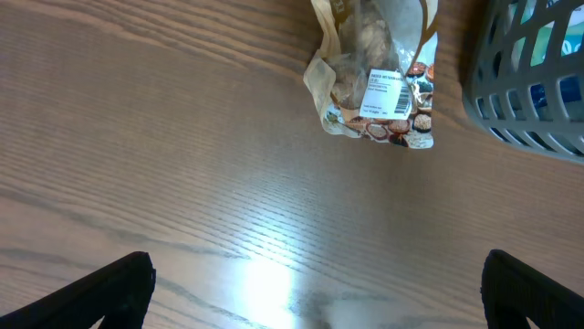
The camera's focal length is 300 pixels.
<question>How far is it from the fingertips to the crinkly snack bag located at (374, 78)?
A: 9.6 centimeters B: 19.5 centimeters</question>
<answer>B</answer>
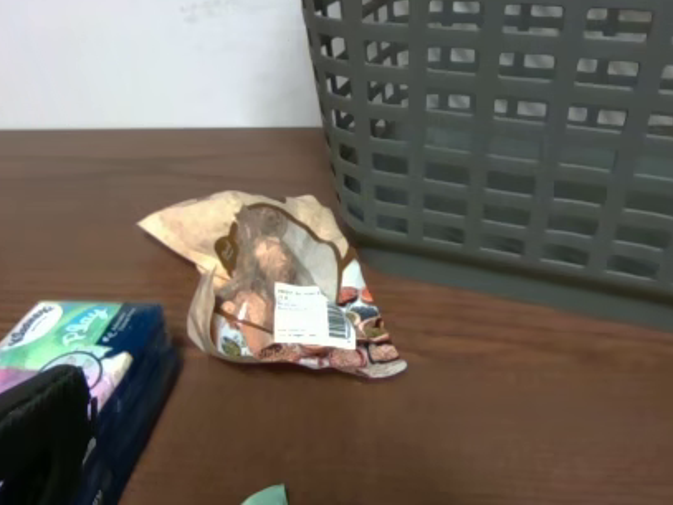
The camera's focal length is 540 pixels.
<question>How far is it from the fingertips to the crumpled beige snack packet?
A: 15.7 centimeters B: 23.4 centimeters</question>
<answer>B</answer>
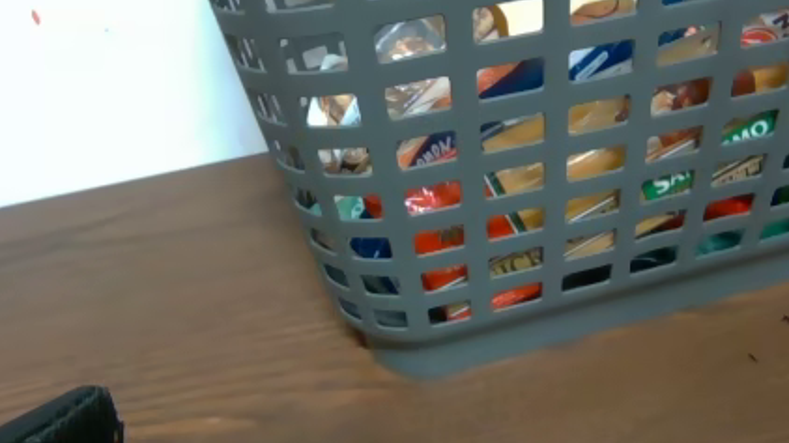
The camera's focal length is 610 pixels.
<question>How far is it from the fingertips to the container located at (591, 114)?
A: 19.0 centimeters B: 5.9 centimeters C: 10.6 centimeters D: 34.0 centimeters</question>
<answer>A</answer>
